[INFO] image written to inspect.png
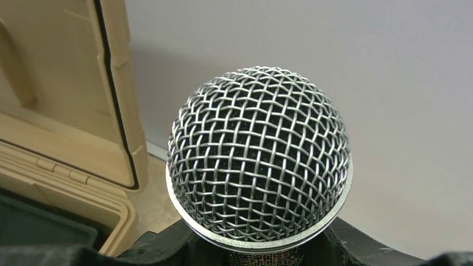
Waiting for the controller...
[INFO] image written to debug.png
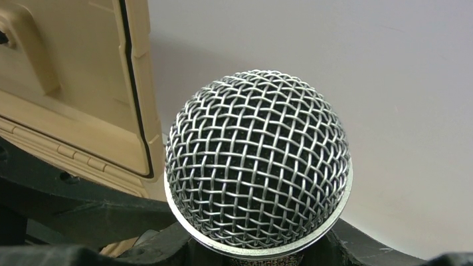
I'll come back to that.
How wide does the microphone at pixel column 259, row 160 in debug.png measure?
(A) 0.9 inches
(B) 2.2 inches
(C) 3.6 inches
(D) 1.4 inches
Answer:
B
